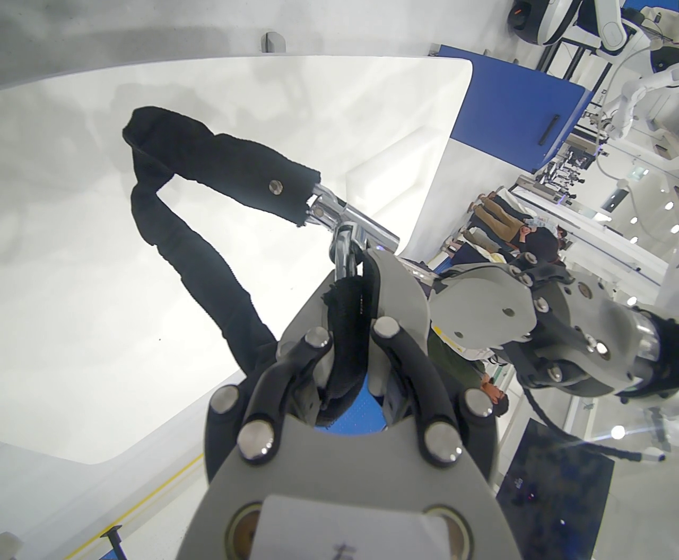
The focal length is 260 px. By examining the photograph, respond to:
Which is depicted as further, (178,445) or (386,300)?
(178,445)

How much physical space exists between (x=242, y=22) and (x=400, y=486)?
41.30 inches

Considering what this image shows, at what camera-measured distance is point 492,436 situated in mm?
62

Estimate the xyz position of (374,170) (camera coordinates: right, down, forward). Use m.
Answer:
(0.042, -0.176, 0.460)

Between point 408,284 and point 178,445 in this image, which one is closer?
point 408,284

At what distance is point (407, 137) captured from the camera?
51.2 cm

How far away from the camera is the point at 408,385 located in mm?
73

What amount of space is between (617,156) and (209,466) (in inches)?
253.07

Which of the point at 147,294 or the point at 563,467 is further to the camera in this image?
the point at 563,467

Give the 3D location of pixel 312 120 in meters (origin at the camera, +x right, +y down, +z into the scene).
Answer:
(-0.054, -0.203, 0.345)

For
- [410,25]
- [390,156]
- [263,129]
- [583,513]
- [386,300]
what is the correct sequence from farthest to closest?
[583,513]
[410,25]
[390,156]
[263,129]
[386,300]

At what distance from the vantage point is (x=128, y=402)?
1.295 ft

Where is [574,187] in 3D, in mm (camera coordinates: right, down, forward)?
(4229, -1531, 4771)

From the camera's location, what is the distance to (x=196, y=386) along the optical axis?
20.31 inches

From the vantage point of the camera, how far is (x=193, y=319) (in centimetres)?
40.4

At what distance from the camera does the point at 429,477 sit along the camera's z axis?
5.3cm

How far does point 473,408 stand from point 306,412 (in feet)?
0.162

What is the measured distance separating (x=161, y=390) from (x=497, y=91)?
1811 millimetres

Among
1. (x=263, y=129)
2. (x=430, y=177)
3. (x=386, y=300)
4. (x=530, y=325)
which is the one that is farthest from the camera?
(x=430, y=177)

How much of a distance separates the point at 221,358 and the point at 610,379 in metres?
0.588

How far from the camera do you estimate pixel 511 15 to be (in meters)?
1.693

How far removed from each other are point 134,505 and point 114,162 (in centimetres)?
319.3

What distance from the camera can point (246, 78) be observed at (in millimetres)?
254
